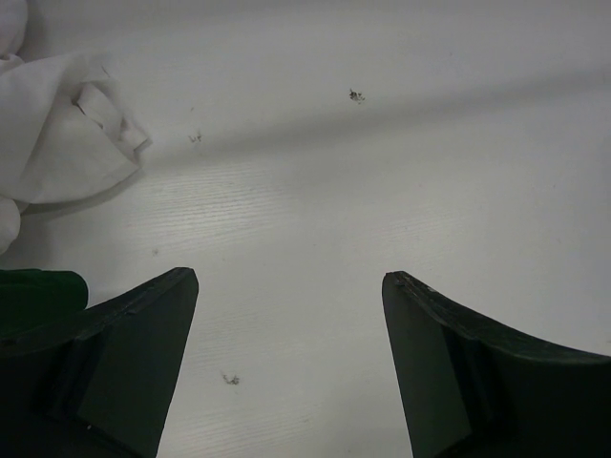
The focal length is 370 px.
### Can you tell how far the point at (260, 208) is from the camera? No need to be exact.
roughly 42 cm

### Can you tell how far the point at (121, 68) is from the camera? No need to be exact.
roughly 43 cm

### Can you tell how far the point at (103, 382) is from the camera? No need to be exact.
roughly 8 cm

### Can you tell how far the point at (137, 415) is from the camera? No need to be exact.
roughly 10 cm

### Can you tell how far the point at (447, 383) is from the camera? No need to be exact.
roughly 9 cm

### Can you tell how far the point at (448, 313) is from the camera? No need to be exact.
roughly 10 cm

